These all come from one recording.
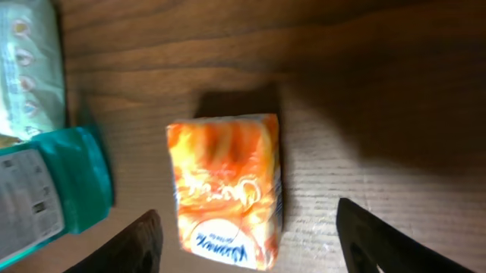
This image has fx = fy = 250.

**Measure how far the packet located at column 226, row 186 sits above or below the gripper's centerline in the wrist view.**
Shift 0.3 centimetres up to line up.

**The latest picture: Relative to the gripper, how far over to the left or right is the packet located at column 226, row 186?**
I'd say 0.6 centimetres left.

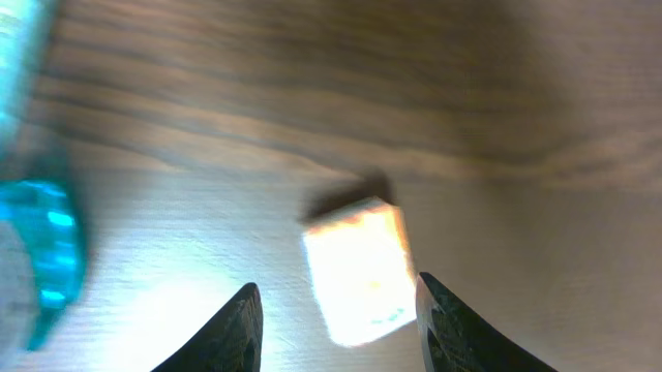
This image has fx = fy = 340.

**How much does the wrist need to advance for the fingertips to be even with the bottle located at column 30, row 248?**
That'd be 6.6 centimetres.

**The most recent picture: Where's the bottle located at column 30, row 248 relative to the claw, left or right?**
That's left.

